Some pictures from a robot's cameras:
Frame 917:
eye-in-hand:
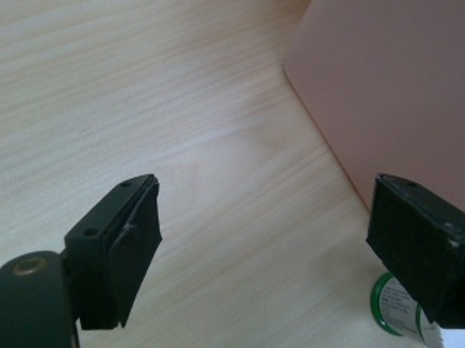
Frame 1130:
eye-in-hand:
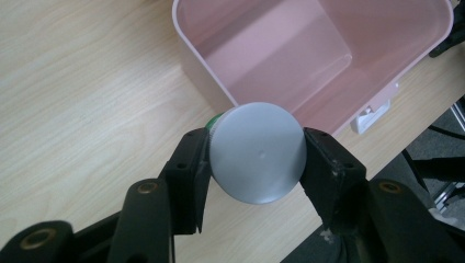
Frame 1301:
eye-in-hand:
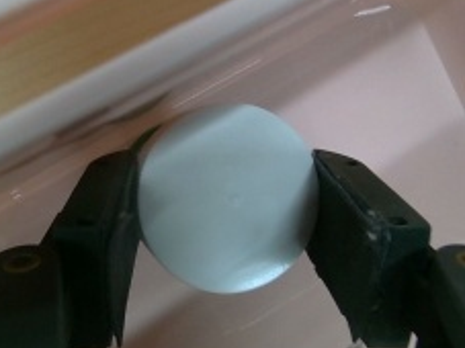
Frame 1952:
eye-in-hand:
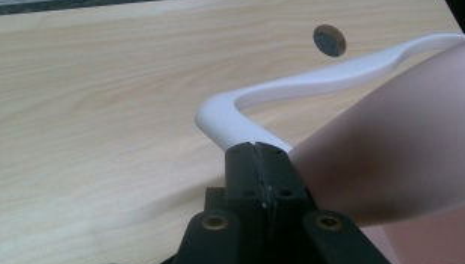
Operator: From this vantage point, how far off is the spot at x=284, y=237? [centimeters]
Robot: about 8.1 cm
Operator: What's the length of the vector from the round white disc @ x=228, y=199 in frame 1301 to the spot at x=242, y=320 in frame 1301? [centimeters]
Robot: about 9.8 cm
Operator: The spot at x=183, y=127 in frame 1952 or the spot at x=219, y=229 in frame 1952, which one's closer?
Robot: the spot at x=219, y=229 in frame 1952
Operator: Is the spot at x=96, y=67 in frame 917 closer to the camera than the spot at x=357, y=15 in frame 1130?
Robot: yes
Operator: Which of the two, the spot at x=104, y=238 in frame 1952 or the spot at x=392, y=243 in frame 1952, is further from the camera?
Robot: the spot at x=392, y=243 in frame 1952
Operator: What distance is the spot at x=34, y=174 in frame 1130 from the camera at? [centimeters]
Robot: about 25.9 cm
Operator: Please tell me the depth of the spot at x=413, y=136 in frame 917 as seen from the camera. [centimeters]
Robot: about 13.9 cm
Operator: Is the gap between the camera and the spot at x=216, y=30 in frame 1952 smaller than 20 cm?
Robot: no
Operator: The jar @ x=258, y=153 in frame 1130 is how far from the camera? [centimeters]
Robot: about 9.3 cm
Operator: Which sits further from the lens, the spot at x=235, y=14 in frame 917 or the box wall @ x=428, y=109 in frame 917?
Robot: the spot at x=235, y=14 in frame 917
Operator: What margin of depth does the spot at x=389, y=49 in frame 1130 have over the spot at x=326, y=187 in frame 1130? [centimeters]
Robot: about 19.3 cm
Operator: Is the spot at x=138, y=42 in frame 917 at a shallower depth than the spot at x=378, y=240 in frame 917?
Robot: no
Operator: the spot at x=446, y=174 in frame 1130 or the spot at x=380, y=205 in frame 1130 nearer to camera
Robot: the spot at x=380, y=205 in frame 1130
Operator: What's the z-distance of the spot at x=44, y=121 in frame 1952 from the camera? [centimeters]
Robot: about 30.2 cm
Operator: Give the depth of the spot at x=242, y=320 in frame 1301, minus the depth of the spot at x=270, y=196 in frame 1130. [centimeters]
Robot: 8.3 cm
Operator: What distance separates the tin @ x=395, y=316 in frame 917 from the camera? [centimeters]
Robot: about 17.6 cm
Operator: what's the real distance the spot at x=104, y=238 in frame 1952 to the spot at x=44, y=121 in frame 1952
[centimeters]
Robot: about 12.4 cm
